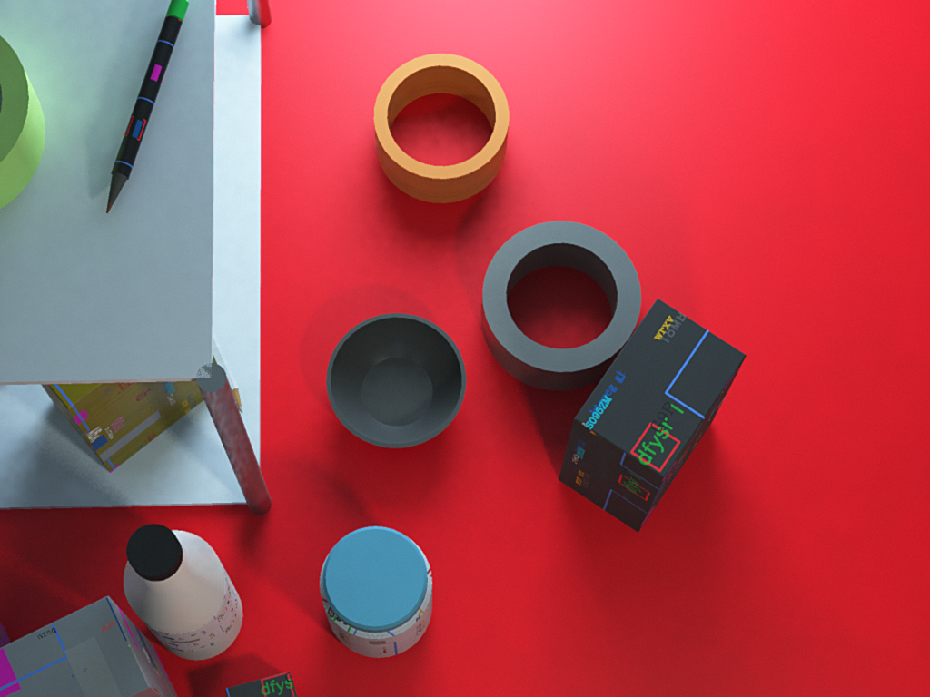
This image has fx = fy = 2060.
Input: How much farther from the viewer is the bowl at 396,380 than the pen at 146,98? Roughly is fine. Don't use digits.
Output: Twenty-nine centimetres
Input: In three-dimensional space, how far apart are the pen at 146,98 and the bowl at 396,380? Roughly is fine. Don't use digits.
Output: Thirty-six centimetres
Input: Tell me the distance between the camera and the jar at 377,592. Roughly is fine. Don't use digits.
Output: One hundred twenty-eight centimetres
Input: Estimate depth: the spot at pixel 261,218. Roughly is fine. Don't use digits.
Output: One hundred forty-six centimetres
